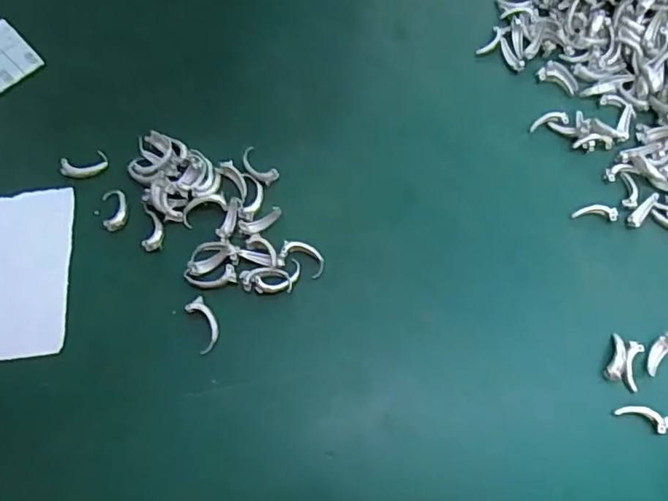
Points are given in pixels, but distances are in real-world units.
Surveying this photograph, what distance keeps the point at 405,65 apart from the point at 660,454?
21.3 cm

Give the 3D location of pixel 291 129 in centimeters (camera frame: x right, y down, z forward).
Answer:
(-2.0, -5.9, 27.2)

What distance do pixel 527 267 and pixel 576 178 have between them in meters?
0.06

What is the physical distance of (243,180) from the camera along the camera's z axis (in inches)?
10.23

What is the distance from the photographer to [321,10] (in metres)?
0.30

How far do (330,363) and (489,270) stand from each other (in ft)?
0.26

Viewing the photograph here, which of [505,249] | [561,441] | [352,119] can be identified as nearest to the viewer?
[561,441]

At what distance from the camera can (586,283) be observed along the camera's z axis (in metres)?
0.24

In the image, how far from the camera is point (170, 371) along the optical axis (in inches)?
9.15

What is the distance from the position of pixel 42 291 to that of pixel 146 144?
7.9 cm

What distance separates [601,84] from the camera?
275 millimetres

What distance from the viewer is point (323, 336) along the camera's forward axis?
0.24 metres

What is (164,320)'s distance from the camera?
9.39 inches

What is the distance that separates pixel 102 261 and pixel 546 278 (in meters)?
0.20

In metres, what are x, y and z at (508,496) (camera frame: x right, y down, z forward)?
(0.068, 0.096, 0.211)

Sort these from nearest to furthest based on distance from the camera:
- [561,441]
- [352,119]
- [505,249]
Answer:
[561,441], [505,249], [352,119]

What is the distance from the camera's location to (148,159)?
0.26 metres

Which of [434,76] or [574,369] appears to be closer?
[574,369]

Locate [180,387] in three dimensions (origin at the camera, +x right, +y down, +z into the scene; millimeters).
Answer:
(-63, 56, 231)

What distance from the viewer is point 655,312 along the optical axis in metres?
0.23

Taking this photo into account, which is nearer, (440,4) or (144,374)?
(144,374)

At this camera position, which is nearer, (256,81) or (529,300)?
(529,300)

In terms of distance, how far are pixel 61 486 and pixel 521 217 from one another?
0.22 metres
